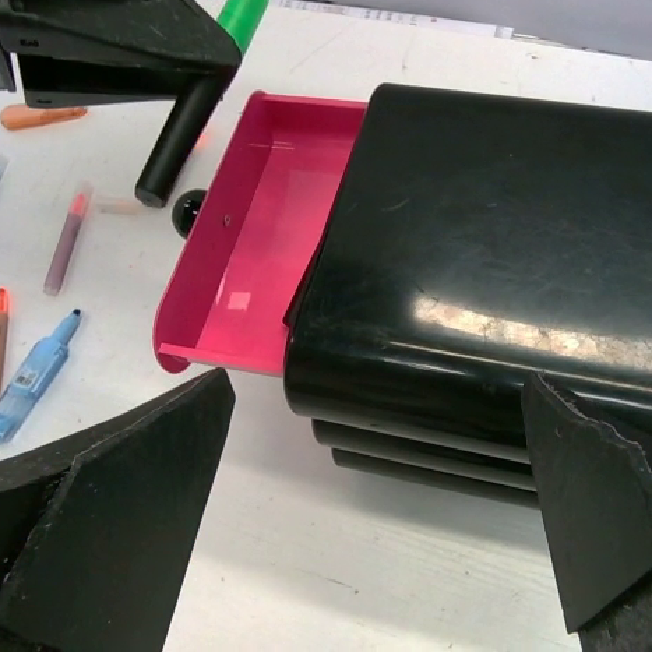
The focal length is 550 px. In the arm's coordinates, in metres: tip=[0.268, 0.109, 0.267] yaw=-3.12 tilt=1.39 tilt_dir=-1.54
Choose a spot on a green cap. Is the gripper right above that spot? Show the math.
Green cap: pixel (240, 16)
Spot straight below the gripper: (419, 526)
Offset right in the picture ≈ -0.059 m
Offset up in the picture ≈ 0.163 m
Picture right, in the arm's axes = (cos(yaw), sin(yaw)) = (cos(-3.12), sin(-3.12)) = (-1.000, -0.022)
Picture up, in the arm's axes = (-sin(yaw), cos(yaw)) = (0.022, -1.000)
Move = offset right * picture right + offset up * picture up = -0.059 * (-1.000, -0.022) + 0.163 * (0.022, -1.000) = (0.063, -0.162) m
New position = tip + move = (0.268, 0.109) + (0.063, -0.162) = (0.331, -0.053) m
Length of the move = sqrt(0.063^2 + (-0.162)^2) = 0.174 m
Lined up (within 0.02 m)? 0.174 >= 0.02, so no
